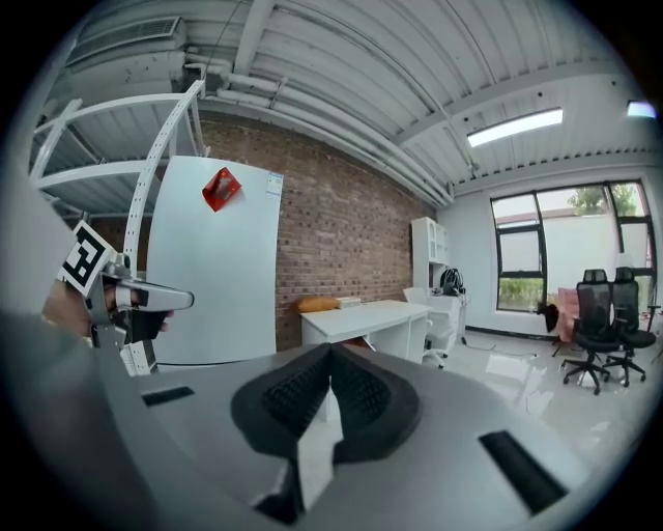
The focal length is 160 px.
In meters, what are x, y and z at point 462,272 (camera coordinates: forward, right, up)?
(2.525, 2.508, -0.082)

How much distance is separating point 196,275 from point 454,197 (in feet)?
13.18

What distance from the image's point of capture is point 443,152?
70.29 inches

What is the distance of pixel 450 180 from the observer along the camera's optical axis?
2.46m

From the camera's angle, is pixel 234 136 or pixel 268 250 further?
pixel 234 136

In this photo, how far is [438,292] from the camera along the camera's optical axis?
2.03 meters

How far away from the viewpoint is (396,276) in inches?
81.34

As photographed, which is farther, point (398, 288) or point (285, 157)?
point (398, 288)

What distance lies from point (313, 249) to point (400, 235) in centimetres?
139.9

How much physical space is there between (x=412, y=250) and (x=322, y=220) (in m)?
1.50

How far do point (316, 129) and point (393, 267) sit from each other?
6.089 feet

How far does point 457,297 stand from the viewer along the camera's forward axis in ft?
6.04

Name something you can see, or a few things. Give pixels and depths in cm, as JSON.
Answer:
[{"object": "desk", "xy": [366, 315], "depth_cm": 118.1}]

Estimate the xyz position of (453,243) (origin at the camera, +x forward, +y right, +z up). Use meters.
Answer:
(2.685, 2.424, 0.502)

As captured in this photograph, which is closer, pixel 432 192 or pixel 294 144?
pixel 294 144

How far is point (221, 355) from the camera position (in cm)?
51.9

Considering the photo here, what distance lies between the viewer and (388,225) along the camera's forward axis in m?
2.01

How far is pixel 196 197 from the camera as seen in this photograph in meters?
0.46
